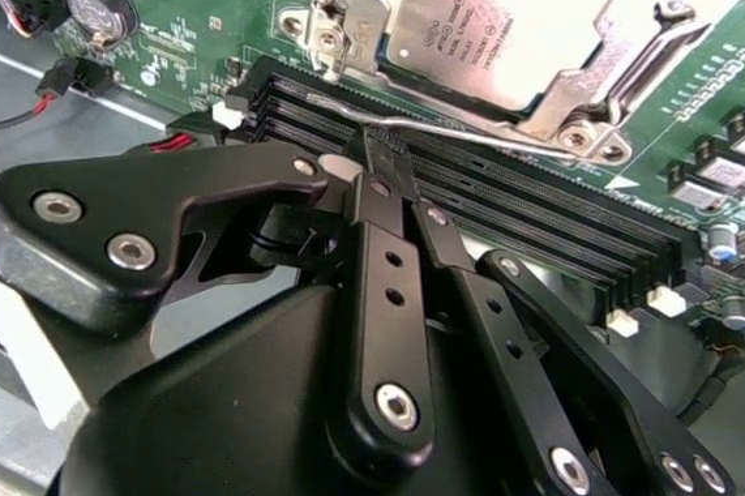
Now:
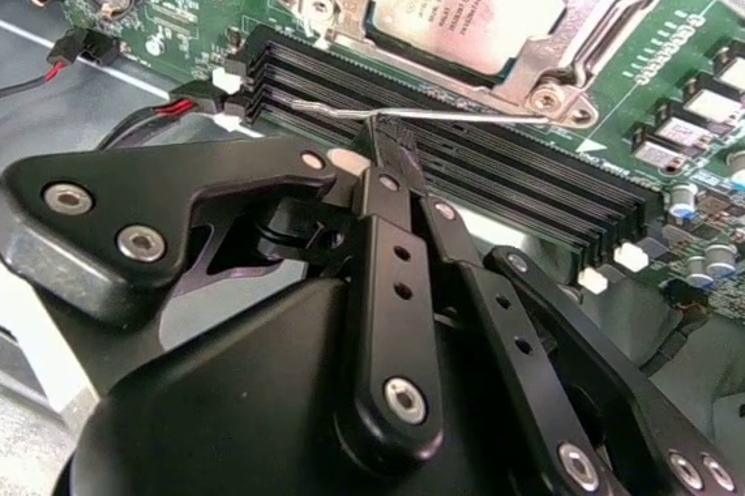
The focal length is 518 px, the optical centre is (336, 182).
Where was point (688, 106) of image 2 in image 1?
[736, 146]
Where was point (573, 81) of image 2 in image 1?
[606, 118]
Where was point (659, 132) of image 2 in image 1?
[701, 172]
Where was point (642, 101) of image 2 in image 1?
[681, 138]
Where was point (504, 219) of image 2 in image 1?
[523, 256]
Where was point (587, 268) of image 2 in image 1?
[616, 310]
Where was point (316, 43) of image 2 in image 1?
[324, 75]
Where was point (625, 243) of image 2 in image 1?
[660, 287]
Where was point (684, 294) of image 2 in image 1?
[718, 334]
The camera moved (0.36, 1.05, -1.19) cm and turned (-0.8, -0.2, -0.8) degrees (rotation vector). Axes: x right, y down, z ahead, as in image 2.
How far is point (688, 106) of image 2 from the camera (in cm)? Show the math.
Match in image 1: (736, 146)
Lens distortion: small
With the camera's turn undone = (736, 146) rotated by (0.8, 0.2, 0.8) degrees = (740, 144)
Shift in x = 740 − 688 = 52 px
Pixels from centre = 740 − 336 = 404 px
Depth = (focal length × move right − pixels from centre × move ahead) / shift = (518 × 0.36 − 404 × (-1.19)) / 52 = (186.48 − (-480.76)) / 52 = 667.24 / 52 = 12.8 cm
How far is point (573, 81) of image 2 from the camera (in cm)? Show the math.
Match in image 1: (606, 118)
Lens distortion: small
With the camera's turn undone = (606, 118) rotated by (0.8, 0.2, 0.8) degrees = (610, 114)
Shift in x = 610 − 573 = 37 px
Pixels from centre = 610 − 336 = 274 px
Depth = (focal length × move right − pixels from centre × move ahead) / shift = (518 × 0.36 − 274 × (-1.19)) / 37 = (186.48 − (-326.06)) / 37 = 512.54 / 37 = 13.9 cm
